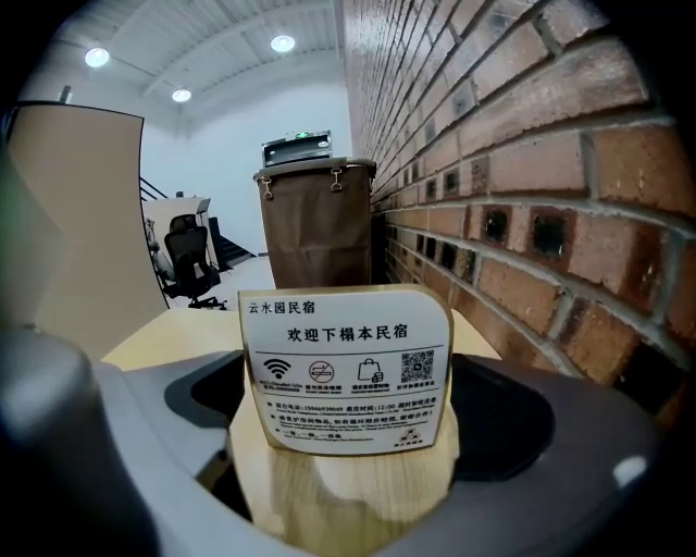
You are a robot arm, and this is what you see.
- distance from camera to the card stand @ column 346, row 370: 7.4 centimeters
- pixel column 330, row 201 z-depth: 47.2 centimeters
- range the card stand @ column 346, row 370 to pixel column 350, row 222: 47.1 centimeters
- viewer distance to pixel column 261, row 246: 447.7 centimeters
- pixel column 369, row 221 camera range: 50.8 centimeters
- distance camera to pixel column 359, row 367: 7.4 centimeters
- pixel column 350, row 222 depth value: 49.5 centimeters
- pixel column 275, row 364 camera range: 7.6 centimeters
